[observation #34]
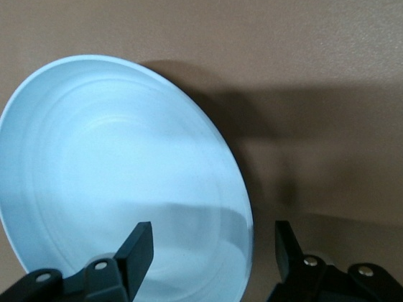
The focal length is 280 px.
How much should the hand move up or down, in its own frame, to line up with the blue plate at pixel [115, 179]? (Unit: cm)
Estimate: 2 centimetres up.
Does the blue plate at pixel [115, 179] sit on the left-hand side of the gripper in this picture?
Yes
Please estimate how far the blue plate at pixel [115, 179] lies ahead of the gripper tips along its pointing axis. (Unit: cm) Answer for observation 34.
Around 4 centimetres to go.
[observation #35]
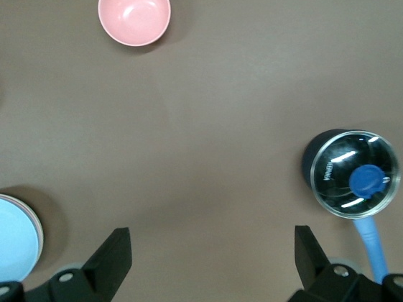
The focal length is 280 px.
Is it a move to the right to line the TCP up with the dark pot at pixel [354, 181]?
Yes
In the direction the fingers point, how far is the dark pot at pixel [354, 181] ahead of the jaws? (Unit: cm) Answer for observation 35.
It's 31 centimetres.
